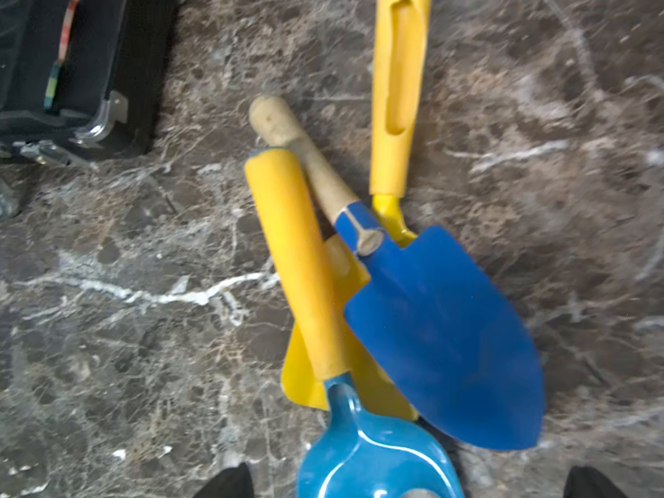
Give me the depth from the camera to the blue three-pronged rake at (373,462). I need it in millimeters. 155 mm
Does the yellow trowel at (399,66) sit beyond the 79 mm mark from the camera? yes
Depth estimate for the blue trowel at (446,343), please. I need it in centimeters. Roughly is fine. 15 cm
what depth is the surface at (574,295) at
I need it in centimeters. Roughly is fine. 15 cm
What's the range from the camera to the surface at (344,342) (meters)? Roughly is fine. 0.17 m
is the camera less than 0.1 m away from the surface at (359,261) no
